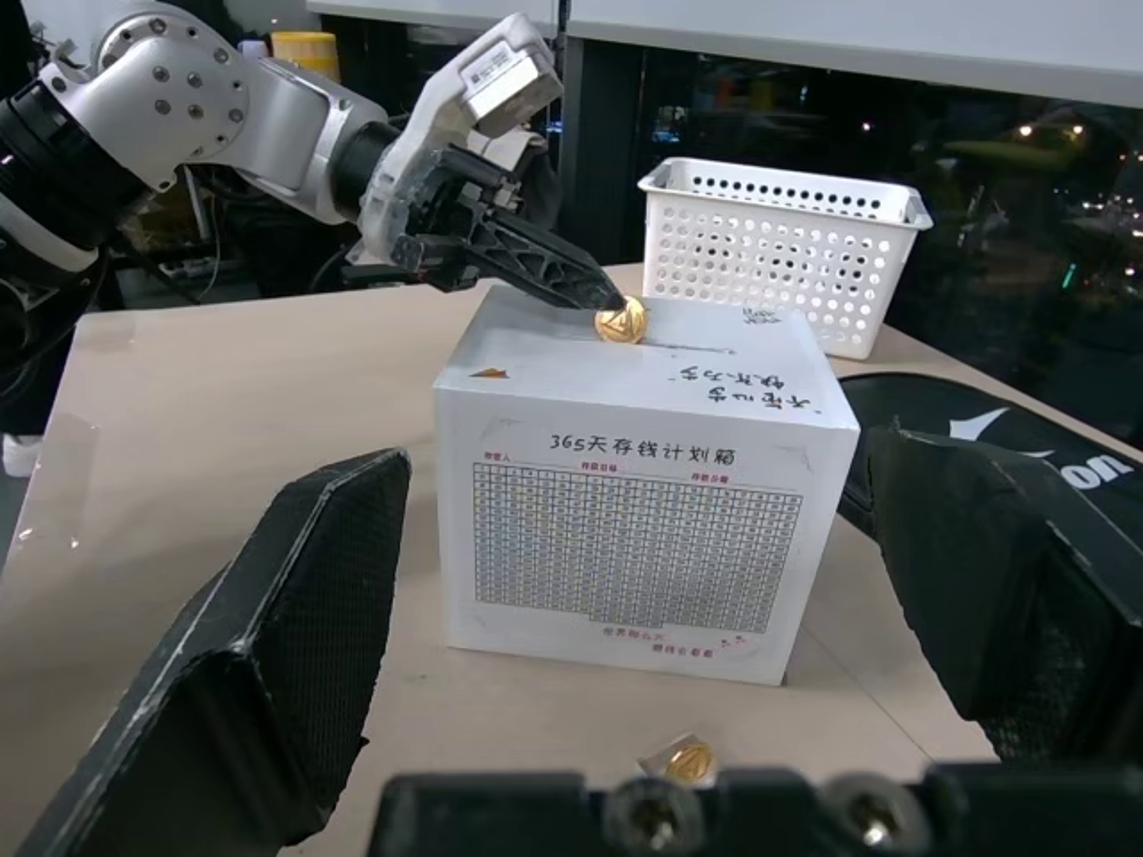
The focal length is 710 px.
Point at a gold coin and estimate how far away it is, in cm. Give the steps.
Location: (620, 320)
Edge pixels: (593, 320), (647, 320)
Size in pixels = 647 − 593 = 54 px
Real size ≈ 2.3 cm
Depth = focal length × real size / size in pixels = 710 × 2.3 / 54 = 30.2 cm
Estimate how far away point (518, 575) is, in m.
0.301
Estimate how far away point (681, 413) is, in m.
0.261
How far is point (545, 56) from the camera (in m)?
0.277
